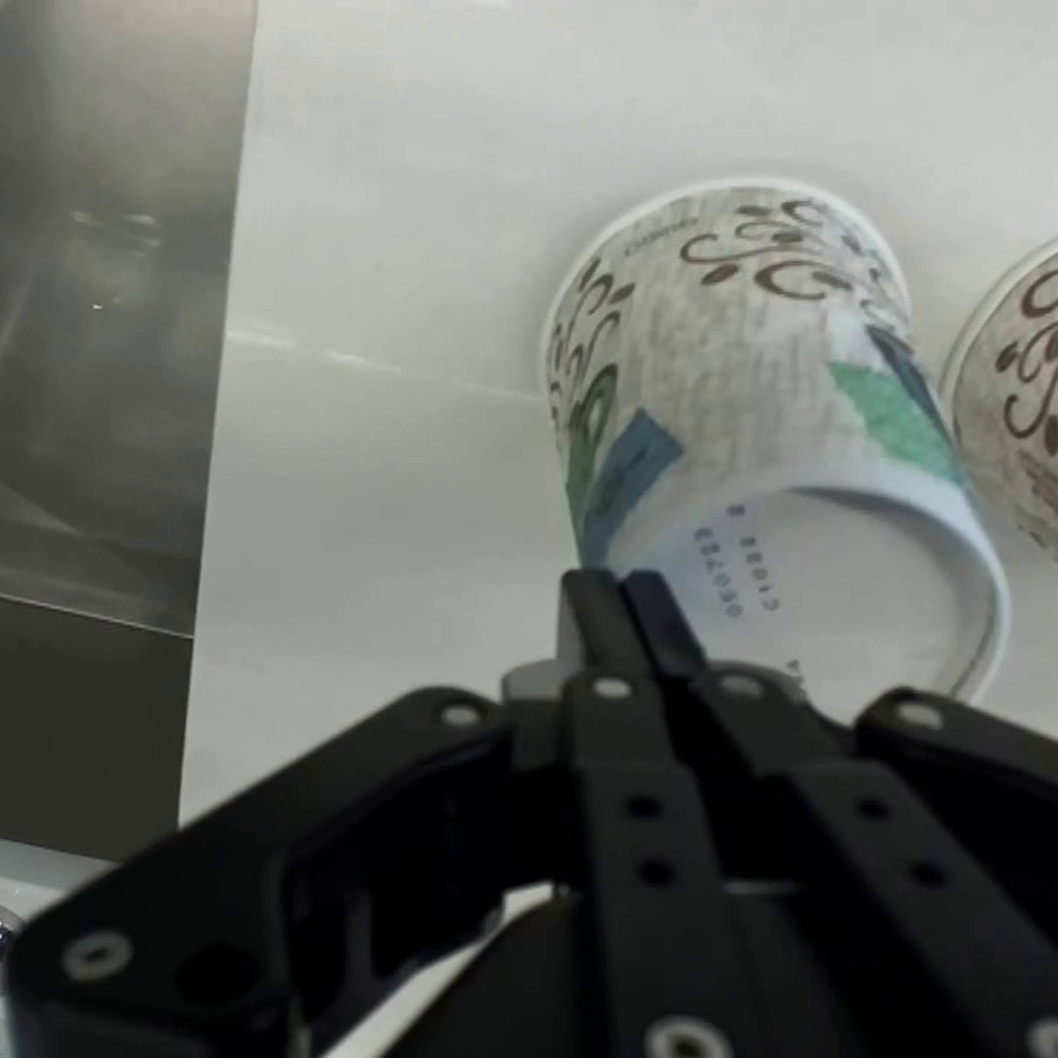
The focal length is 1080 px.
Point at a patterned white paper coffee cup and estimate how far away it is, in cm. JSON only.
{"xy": [761, 472], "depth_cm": 16.7}
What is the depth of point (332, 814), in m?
0.102
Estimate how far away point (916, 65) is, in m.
0.239
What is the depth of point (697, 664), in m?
0.135
